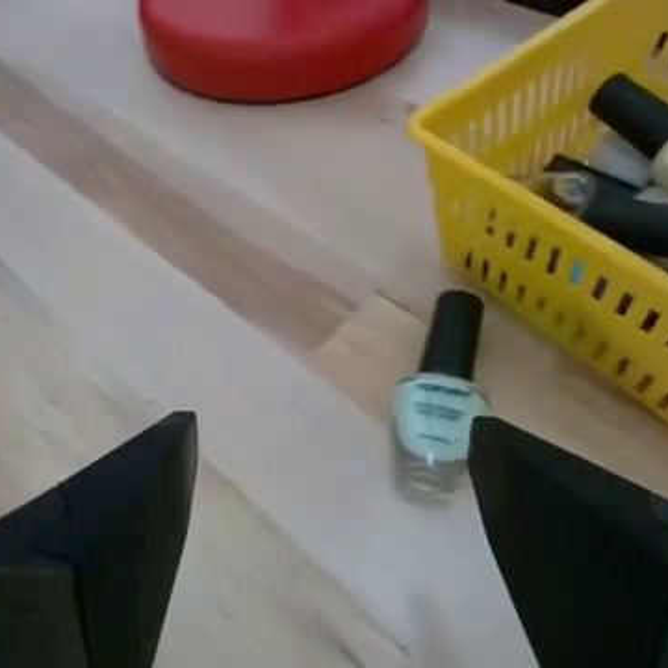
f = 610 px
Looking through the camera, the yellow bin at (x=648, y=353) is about 154 millimeters away.
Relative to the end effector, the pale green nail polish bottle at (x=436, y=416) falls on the right.
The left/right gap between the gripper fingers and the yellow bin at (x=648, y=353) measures 84 millimeters right.
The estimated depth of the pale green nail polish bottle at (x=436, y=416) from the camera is 167 millimeters.
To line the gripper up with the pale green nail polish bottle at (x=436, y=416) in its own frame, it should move 33 millimeters right and 23 millimeters down.
